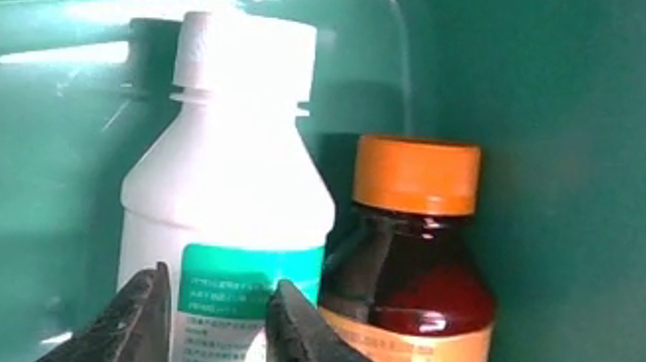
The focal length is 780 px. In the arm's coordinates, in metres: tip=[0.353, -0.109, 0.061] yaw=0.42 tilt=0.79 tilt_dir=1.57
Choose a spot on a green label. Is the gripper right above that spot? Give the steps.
Green label: at (227, 284)
Going straight down, the gripper lands at: (214, 294)
Error right in the picture ≈ 0.001 m
Error up in the picture ≈ 0.003 m
Picture right, in the arm's axes = (cos(yaw), sin(yaw)) = (cos(0.42), sin(0.42)) = (0.913, 0.408)
Picture up, in the arm's axes = (-sin(yaw), cos(yaw)) = (-0.408, 0.913)
Move = error right × picture right + error up × picture up = 0.001 × (0.913, 0.408) + 0.003 × (-0.408, 0.913) = (0.000, 0.003) m
Goal = tip + move = (0.353, -0.109) + (0.000, 0.003) = (0.353, -0.106) m
Distance to move = √(0.000² + 0.003²) = 0.003 m
Lined up (within 0.02 m)? 0.003 < 0.02, so yes
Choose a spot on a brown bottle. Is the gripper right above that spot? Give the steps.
Brown bottle: at (406, 298)
Going straight down, the gripper lands at: (214, 294)
Error right in the picture ≈ 0.047 m
Error up in the picture ≈ -0.007 m
Picture right, in the arm's axes = (cos(yaw), sin(yaw)) = (cos(0.42), sin(0.42)) = (0.913, 0.408)
Picture up, in the arm's axes = (-sin(yaw), cos(yaw)) = (-0.408, 0.913)
Move = error right × picture right + error up × picture up = 0.047 × (0.913, 0.408) + (-0.007) × (-0.408, 0.913) = (0.046, 0.013) m
Goal = tip + move = (0.353, -0.109) + (0.046, 0.013) = (0.399, -0.096) m
Distance to move = √(0.046² + 0.013²) = 0.048 m
Lined up (within 0.02 m)? 0.048 ≥ 0.02, so no
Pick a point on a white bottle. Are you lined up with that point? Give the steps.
White bottle: at (227, 201)
Going straight down, the gripper lands at: (214, 294)
Error right in the picture ≈ 0.002 m
Error up in the picture ≈ 0.019 m
Picture right, in the arm's axes = (cos(yaw), sin(yaw)) = (cos(0.42), sin(0.42)) = (0.913, 0.408)
Picture up, in the arm's axes = (-sin(yaw), cos(yaw)) = (-0.408, 0.913)
Move = error right × picture right + error up × picture up = 0.002 × (0.913, 0.408) + 0.019 × (-0.408, 0.913) = (-0.006, 0.018) m
Goal = tip + move = (0.353, -0.109) + (-0.006, 0.018) = (0.347, -0.091) m
Distance to move = √((-0.006)² + 0.018²) = 0.019 m
Lined up (within 0.02 m)? 0.019 < 0.02, so yes
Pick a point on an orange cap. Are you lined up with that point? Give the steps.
Orange cap: at (410, 176)
Going straight down, the gripper lands at: (214, 294)
Error right in the picture ≈ 0.050 m
Error up in the picture ≈ 0.019 m
Picture right, in the arm's axes = (cos(yaw), sin(yaw)) = (cos(0.42), sin(0.42)) = (0.913, 0.408)
Picture up, in the arm's axes = (-sin(yaw), cos(yaw)) = (-0.408, 0.913)
Move = error right × picture right + error up × picture up = 0.050 × (0.913, 0.408) + 0.019 × (-0.408, 0.913) = (0.038, 0.038) m
Goal = tip + move = (0.353, -0.109) + (0.038, 0.038) = (0.391, -0.071) m
Distance to move = √(0.038² + 0.038²) = 0.054 m
Lined up (within 0.02 m)? 0.054 ≥ 0.02, so no
